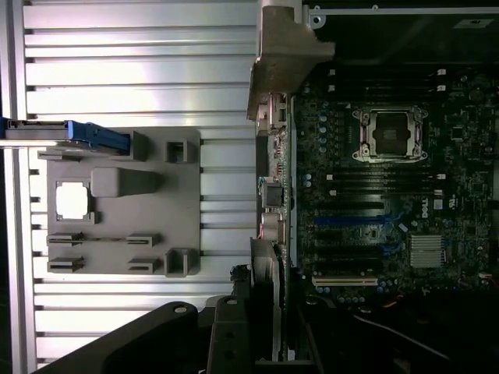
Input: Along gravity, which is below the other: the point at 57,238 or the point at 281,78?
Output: point at 57,238
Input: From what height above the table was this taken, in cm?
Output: 43.3
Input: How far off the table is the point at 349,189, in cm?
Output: 1.6
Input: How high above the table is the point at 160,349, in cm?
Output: 34.6
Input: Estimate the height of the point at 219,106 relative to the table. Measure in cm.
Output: 0.0
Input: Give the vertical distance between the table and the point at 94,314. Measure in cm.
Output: 0.0
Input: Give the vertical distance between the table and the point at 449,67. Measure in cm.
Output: 1.8
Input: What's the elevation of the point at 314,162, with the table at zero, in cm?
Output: 1.6
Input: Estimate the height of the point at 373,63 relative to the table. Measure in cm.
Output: 1.9
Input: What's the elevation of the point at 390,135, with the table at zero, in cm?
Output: 1.6
